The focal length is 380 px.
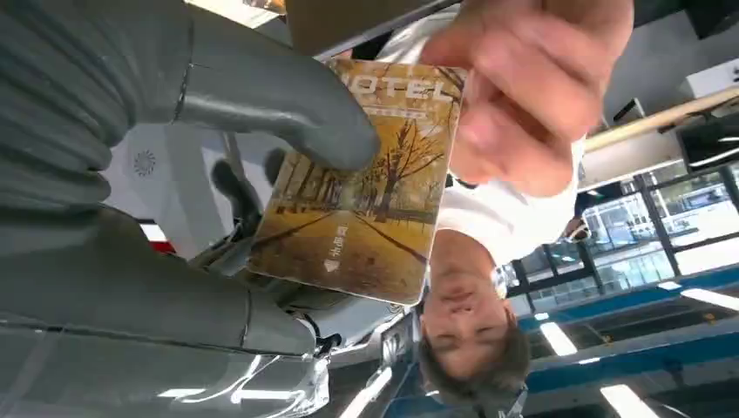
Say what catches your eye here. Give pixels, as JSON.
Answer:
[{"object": "hotel card", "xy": [366, 183]}]

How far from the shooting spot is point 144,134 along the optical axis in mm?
1305

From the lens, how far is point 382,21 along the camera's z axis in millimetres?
173
